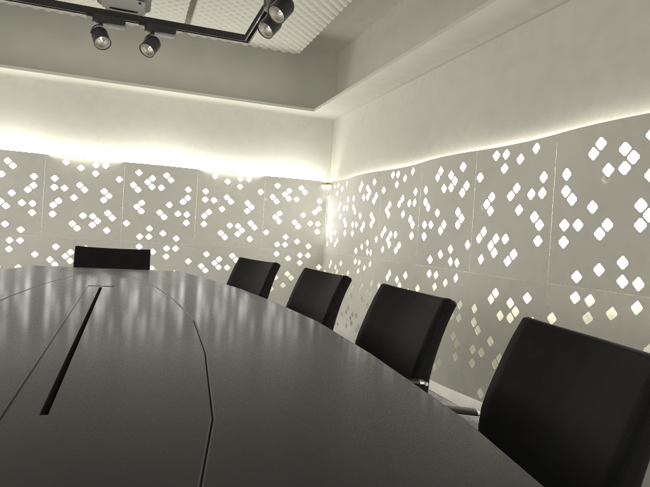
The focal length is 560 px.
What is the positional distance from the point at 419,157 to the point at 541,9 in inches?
51.3

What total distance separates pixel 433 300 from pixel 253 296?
0.80 metres

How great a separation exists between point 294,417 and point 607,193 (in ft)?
6.09

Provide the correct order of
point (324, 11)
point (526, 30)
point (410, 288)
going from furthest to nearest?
point (324, 11) > point (410, 288) > point (526, 30)

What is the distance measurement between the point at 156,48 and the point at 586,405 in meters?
3.06

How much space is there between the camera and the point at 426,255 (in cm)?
347

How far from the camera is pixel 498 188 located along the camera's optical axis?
282cm

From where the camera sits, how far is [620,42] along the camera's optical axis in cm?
224

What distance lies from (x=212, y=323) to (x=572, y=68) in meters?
1.98

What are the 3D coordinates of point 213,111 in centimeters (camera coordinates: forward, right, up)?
(502, -99, 118)

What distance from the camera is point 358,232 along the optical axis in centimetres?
451

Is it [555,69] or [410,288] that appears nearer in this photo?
[555,69]

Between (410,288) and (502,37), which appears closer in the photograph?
(502,37)

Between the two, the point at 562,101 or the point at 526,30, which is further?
the point at 526,30

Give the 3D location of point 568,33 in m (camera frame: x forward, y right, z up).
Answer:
(2.51, 1.09, 0.94)

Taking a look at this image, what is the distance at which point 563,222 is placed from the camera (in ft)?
8.11

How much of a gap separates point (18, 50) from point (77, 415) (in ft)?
15.4

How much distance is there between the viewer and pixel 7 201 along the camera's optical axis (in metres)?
4.39

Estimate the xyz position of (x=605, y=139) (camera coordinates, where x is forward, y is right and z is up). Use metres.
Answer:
(2.17, 1.08, 0.40)

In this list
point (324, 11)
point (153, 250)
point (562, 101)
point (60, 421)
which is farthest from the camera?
point (153, 250)

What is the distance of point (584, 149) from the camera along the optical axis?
7.45 ft

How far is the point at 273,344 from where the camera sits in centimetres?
123

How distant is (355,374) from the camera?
1004 mm
